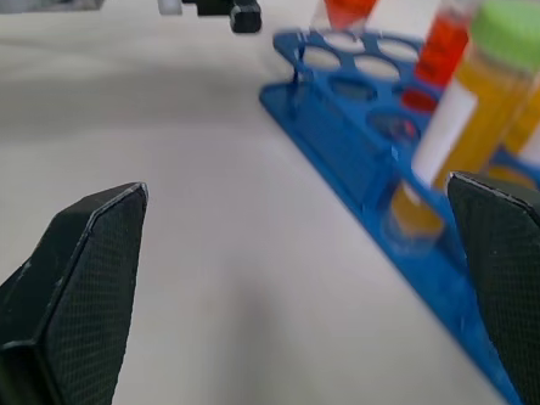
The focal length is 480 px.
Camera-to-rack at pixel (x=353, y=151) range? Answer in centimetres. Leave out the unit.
24.1

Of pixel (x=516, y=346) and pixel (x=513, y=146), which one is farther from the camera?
pixel (x=513, y=146)

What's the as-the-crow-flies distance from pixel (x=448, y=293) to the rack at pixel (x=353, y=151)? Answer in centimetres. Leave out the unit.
7.9

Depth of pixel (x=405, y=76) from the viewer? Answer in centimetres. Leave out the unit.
28.0

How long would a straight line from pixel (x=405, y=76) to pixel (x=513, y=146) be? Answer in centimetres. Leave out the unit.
7.5

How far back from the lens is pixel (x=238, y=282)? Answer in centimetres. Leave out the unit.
20.6

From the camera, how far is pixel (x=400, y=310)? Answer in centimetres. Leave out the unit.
21.5

